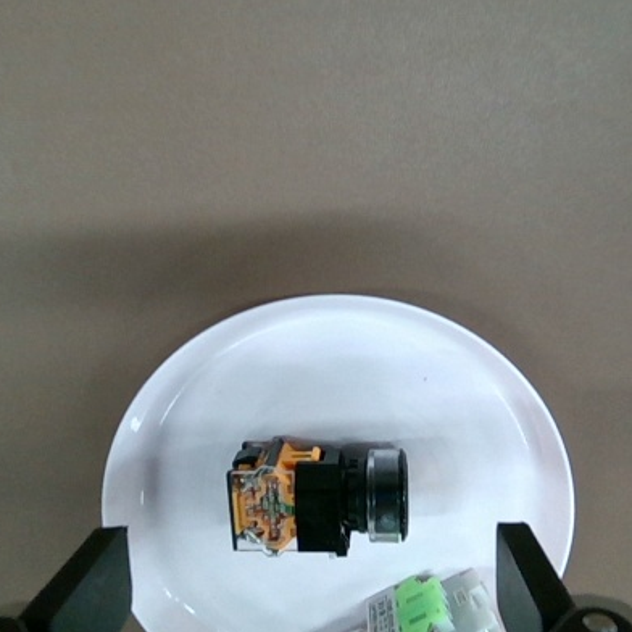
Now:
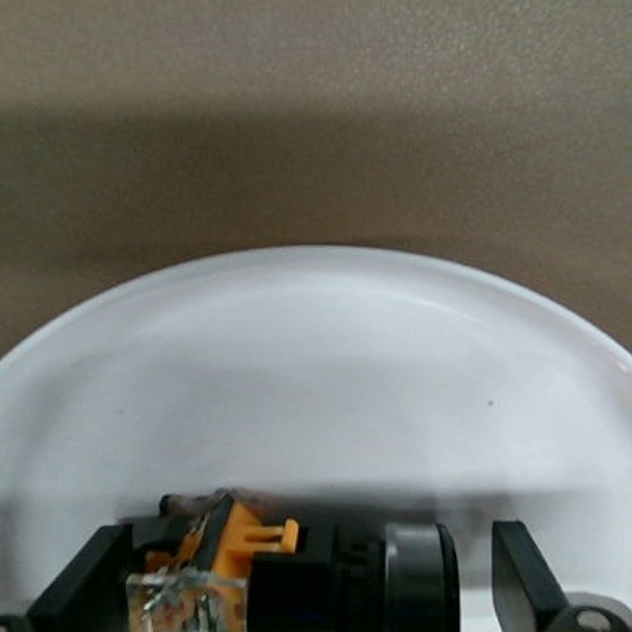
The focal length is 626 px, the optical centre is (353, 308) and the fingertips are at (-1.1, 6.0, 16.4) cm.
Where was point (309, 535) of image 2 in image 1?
[326, 454]
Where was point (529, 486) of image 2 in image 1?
[449, 425]
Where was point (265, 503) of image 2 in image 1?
[300, 441]
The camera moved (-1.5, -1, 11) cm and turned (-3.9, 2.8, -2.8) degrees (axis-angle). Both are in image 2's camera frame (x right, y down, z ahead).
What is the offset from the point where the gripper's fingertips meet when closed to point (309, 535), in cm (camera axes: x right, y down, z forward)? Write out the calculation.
In image 1: (326, 454)
Lens distortion: small
Without the rotation = (326, 454) rotated by (3.9, -2.8, 2.8) degrees = (290, 408)
Shift in y = 408 − 535 = -127 px
Pixels from centre = 408 − 308 = 100 px
Depth = (focal length × move down − pixels from centre × move ahead) ÷ shift = (626 × (-1) − 100 × 11) ÷ (-127) = (-626 − 1100) ÷ (-127) = -1726 ÷ (-127) = 13.6 cm
Right of the camera = (x − centre x) × depth ÷ focal length = (309 − 353) × 13.6 ÷ 626 = -1.0 cm
Down from the camera = (y − centre y) × depth ÷ focal length = (535 − 308) × 13.6 ÷ 626 = 4.9 cm
From the fingertips = (right, down, depth) − fingertips = (-1.0, 4.9, 13.6) − (-1.1, 6.0, 16.4) = (0.1, -1.1, -2.8) cm
Is that point where the fingertips would close? maybe
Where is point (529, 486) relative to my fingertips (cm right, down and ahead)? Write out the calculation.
In image 1: (449, 425)
Lens distortion: small
Without the rotation = (449, 425) rotated by (3.9, -2.8, 2.8) degrees = (412, 385)
Shift in x = 412 − 529 = -117 px
Pixels from centre = 412 − 353 = 59 px
Depth = (focal length × move right − pixels from centre × move ahead) ÷ shift = (626 × (-1.5) − 59 × 11) ÷ (-117) = (-939 − 649) ÷ (-117) = -1588 ÷ (-117) = 13.6 cm
Right of the camera = (x − centre x) × depth ÷ focal length = (529 − 353) × 13.6 ÷ 626 = 3.8 cm
Down from the camera = (y − centre y) × depth ÷ focal length = (486 − 308) × 13.6 ÷ 626 = 3.9 cm
From the fingertips = (right, down, depth) − fingertips = (3.8, 3.9, 13.6) − (-1.1, 6.0, 16.4) = (4.9, -2.1, -2.8) cm
Is that point where the fingertips would close? no
